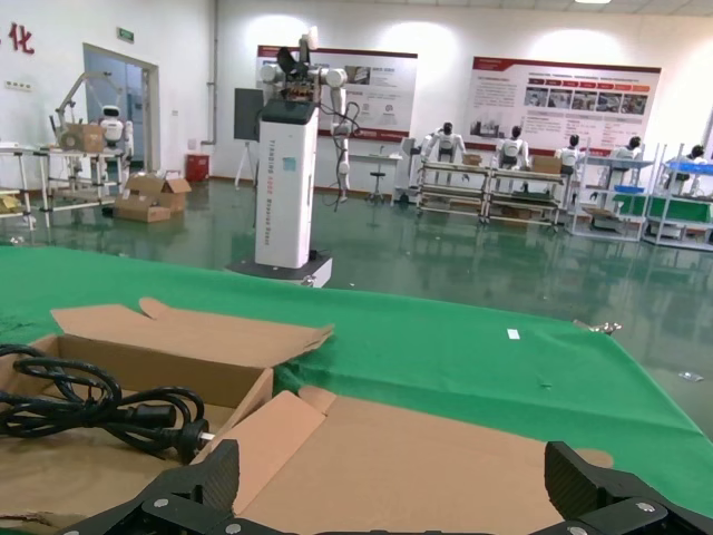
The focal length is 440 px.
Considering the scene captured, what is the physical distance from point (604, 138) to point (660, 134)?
2.227ft

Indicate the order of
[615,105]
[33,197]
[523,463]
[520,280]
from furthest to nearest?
[615,105] > [33,197] > [520,280] > [523,463]

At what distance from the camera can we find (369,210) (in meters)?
6.058

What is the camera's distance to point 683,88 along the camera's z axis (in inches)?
221.03

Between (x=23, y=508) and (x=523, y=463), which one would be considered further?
(x=523, y=463)

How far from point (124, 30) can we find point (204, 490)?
6.765 metres

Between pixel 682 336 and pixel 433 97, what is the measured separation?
456.1 cm

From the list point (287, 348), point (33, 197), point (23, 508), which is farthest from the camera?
point (33, 197)

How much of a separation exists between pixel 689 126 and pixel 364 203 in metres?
4.426

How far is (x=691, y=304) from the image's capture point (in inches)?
135.13

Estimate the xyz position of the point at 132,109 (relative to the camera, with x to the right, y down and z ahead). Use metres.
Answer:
(-3.099, -2.192, 5.909)

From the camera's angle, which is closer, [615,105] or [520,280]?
[520,280]

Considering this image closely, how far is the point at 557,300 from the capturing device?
129.85 inches

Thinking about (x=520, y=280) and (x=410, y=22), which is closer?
(x=520, y=280)

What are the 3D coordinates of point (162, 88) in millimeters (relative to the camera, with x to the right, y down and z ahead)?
(-2762, -2549, 6075)

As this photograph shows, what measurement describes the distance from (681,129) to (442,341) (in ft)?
22.388

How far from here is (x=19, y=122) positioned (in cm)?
455.4

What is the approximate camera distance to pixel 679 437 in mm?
468

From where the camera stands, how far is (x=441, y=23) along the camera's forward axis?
596.3cm

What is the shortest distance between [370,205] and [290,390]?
19.397 ft

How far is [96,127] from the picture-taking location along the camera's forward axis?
15.178 ft

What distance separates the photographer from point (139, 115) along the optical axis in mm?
6016

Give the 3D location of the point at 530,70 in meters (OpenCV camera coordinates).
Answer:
(2.342, -2.717, 5.899)
